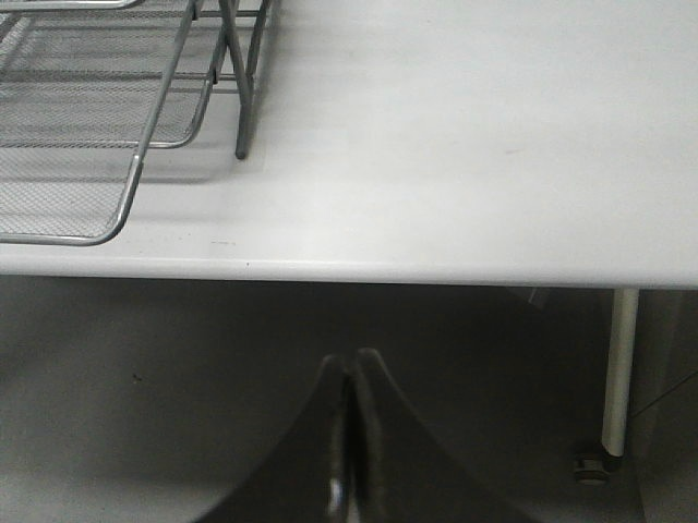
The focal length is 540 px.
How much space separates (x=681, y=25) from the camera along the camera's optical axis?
1.852 feet

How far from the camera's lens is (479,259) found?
1.396 ft

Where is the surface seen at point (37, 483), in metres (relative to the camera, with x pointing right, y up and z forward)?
(-0.621, -0.473, 1.092)

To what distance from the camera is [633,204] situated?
0.447 m

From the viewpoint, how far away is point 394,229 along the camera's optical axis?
0.444 m

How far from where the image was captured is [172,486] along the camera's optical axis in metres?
1.066

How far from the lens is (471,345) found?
1.154 m

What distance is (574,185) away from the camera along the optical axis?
460 millimetres

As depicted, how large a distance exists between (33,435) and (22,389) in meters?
0.114

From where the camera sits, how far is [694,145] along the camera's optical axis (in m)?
0.478

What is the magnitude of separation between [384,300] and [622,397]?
0.464 meters

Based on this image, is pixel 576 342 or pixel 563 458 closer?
pixel 563 458

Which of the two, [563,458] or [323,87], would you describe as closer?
[323,87]

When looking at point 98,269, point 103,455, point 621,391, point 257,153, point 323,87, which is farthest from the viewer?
point 103,455

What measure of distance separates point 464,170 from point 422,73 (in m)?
0.131

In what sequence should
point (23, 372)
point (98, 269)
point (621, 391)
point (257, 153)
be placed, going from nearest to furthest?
point (98, 269) < point (257, 153) < point (621, 391) < point (23, 372)

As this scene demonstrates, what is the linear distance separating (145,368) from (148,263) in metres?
0.846

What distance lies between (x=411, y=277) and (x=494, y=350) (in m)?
0.792

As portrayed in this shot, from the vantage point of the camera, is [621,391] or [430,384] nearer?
[621,391]

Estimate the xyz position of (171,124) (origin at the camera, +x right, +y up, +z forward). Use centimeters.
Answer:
(-16.4, 11.7, 50.9)

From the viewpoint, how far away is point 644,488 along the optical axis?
92.3cm

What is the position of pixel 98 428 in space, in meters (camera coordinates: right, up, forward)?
(-0.519, -0.378, 1.138)

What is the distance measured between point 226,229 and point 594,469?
0.896 m
